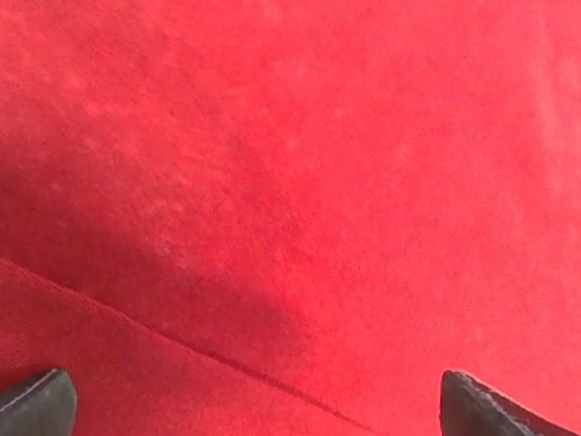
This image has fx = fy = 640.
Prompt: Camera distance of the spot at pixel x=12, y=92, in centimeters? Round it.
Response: About 13 centimeters.

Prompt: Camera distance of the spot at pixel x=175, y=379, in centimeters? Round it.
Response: About 16 centimeters.

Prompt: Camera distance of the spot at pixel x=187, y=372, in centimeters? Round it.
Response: About 16 centimeters.

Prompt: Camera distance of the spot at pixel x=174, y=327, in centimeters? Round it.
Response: About 15 centimeters.

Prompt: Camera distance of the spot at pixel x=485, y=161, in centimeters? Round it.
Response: About 20 centimeters.

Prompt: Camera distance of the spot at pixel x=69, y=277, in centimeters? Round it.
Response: About 14 centimeters.

